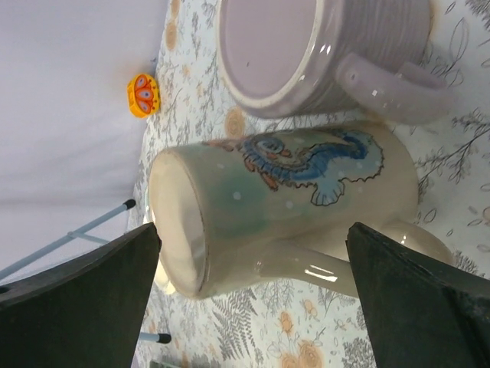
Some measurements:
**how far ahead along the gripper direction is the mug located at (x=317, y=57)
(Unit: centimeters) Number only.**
5.5

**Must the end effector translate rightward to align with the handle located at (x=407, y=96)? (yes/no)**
yes

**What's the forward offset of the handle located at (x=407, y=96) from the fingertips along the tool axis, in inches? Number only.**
1.4

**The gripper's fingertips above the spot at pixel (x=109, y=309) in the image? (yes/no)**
yes

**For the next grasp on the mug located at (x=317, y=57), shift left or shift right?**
right

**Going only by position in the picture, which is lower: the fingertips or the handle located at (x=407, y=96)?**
the fingertips

